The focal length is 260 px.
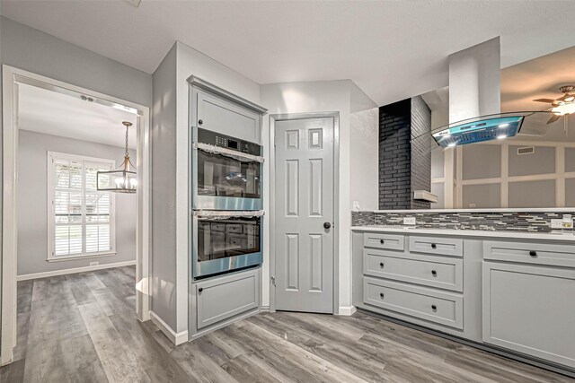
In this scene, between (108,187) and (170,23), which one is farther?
(108,187)

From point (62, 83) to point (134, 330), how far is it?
229cm

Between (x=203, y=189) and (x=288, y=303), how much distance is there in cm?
158

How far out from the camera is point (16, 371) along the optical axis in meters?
1.84

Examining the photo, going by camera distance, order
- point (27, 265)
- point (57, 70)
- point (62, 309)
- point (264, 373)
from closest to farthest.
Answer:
1. point (264, 373)
2. point (57, 70)
3. point (62, 309)
4. point (27, 265)

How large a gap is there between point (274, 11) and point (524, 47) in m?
2.29

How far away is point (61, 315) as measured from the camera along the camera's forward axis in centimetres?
283

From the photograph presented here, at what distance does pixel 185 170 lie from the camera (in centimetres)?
232

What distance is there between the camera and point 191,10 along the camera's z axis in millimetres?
1929

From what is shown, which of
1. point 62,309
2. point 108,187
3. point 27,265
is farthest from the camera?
point 108,187

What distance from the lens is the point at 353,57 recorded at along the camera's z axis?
2.51 m

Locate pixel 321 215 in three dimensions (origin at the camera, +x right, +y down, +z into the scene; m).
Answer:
(0.38, 0.27, 2.89)

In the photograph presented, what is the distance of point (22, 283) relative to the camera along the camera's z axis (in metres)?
4.11

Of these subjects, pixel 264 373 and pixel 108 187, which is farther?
pixel 108 187

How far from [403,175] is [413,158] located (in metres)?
0.28

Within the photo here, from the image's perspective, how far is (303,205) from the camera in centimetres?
292

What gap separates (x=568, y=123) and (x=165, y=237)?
165 inches

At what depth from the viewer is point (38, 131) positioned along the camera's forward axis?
4574 mm

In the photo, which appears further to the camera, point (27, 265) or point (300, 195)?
point (27, 265)

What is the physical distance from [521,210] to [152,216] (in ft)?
11.6

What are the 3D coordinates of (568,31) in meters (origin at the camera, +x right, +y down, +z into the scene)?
(2.33, -1.33, 2.15)

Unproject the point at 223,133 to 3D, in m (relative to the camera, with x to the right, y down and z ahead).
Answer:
(-0.64, -0.59, 2.60)

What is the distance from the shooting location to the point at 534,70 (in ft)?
9.20
